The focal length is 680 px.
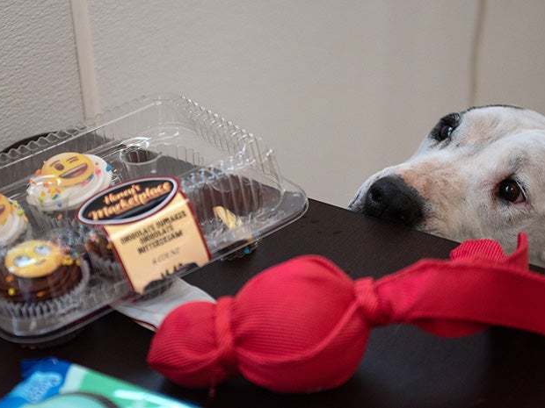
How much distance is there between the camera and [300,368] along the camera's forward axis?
486 mm

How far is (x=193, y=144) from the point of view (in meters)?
0.87

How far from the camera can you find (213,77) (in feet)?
4.40

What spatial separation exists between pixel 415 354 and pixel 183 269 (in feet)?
0.74

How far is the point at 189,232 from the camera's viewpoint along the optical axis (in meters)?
0.63

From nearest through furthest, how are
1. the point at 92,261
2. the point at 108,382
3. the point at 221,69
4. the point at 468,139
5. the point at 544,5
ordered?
the point at 108,382 < the point at 92,261 < the point at 468,139 < the point at 221,69 < the point at 544,5

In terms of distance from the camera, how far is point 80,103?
104cm

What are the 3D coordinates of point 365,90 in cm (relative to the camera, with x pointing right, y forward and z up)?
(25, 184, 31)

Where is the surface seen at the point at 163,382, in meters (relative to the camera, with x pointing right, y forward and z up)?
(-0.09, 0.56, -0.15)

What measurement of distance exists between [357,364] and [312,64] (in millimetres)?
1182

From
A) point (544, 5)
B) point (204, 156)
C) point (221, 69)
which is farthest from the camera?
point (544, 5)

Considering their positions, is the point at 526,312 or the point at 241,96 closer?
the point at 526,312

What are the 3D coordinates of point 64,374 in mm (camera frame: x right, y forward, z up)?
(-157, 512, -129)

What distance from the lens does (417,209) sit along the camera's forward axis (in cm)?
90

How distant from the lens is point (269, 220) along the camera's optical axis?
0.73 meters

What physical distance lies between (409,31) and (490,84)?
67 centimetres

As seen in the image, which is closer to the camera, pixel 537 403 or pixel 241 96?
pixel 537 403

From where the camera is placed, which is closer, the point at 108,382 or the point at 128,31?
the point at 108,382

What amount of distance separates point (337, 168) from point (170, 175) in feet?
3.72

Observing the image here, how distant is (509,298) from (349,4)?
49.9 inches

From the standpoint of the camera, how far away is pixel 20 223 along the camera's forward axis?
67cm

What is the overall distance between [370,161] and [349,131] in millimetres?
185

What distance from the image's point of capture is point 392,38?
184cm
